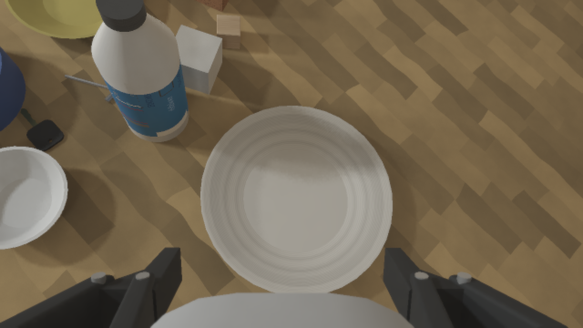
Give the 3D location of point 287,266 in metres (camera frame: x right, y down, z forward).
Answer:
(-0.004, 0.101, 0.384)

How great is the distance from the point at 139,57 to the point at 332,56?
0.862 feet

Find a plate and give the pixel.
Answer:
[296,200]

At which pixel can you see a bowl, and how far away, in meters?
(29,194), 0.371 meters

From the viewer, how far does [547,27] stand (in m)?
0.568

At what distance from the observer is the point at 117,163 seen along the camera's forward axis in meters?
0.398

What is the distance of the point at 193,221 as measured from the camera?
1.288 ft

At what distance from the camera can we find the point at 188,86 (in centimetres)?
43.5

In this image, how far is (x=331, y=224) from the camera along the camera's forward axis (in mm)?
412

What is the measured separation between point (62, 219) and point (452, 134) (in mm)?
440

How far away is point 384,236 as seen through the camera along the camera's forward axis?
396mm

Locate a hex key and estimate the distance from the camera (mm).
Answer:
(86, 81), 418 mm

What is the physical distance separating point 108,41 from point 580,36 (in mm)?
638

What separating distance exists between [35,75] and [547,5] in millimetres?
693

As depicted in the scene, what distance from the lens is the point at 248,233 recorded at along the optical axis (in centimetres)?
39.1

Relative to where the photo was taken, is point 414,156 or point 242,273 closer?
point 242,273

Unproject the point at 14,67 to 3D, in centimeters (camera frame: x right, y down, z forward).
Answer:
(-27.8, -9.6, 39.0)

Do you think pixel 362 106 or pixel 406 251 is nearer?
pixel 406 251

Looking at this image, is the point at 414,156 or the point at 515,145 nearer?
the point at 414,156

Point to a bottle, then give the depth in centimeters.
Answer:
(141,69), 29.5 centimeters

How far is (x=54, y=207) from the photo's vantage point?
0.368 m

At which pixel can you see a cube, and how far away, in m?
(199,58), 0.402 m
